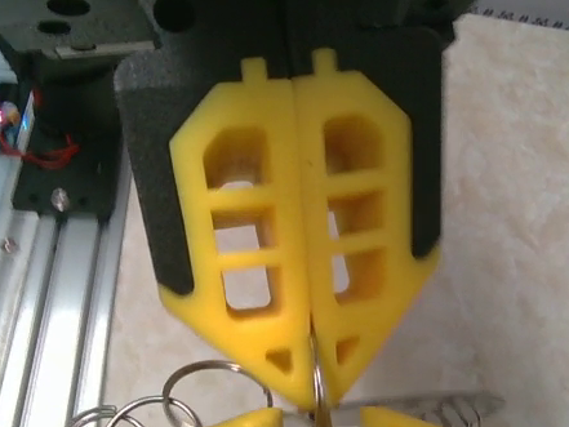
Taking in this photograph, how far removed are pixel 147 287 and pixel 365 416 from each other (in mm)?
313

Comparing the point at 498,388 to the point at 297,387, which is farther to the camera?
the point at 498,388

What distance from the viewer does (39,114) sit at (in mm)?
411

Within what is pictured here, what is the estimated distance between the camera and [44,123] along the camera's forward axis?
411 millimetres

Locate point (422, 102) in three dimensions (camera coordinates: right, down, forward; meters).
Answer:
(0.023, -0.018, 0.083)

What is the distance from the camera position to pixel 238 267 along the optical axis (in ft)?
0.279

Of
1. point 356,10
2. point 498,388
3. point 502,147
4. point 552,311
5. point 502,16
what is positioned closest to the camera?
point 356,10

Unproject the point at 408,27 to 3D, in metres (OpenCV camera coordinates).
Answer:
(0.020, -0.029, 0.080)

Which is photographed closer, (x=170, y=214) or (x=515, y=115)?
(x=170, y=214)

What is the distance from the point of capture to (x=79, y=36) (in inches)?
3.92

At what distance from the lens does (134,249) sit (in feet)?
1.275

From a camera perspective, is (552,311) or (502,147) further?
(502,147)

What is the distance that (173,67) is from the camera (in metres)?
0.077

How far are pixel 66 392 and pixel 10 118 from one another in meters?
0.235

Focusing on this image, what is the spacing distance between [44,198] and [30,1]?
338 millimetres

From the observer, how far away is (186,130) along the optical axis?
79mm

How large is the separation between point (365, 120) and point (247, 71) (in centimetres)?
2.0

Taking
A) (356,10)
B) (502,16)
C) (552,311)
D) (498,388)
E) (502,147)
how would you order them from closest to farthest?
1. (356,10)
2. (498,388)
3. (552,311)
4. (502,147)
5. (502,16)

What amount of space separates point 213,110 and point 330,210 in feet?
0.096

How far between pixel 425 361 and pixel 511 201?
0.202 metres

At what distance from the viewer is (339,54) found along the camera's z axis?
0.261 ft

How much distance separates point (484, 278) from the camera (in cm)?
43.1

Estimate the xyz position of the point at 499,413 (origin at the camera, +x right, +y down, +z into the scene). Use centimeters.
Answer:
(16.3, 15.1, 36.5)
